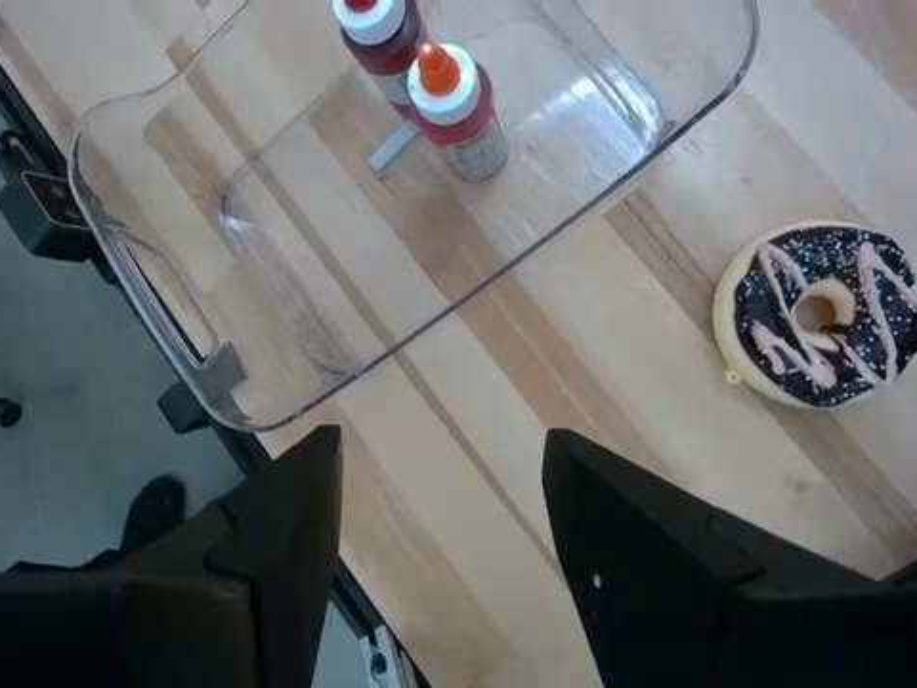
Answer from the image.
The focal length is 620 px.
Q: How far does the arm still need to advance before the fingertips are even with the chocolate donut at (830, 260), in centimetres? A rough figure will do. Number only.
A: 17
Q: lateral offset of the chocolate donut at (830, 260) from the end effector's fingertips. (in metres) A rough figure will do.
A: 0.18 right
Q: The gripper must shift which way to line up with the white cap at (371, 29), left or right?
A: left
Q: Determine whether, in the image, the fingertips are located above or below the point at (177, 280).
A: below
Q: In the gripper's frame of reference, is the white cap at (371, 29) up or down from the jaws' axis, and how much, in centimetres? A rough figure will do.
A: 9 up
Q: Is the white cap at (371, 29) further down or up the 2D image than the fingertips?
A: up
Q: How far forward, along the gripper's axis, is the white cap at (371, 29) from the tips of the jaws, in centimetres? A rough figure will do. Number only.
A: 18
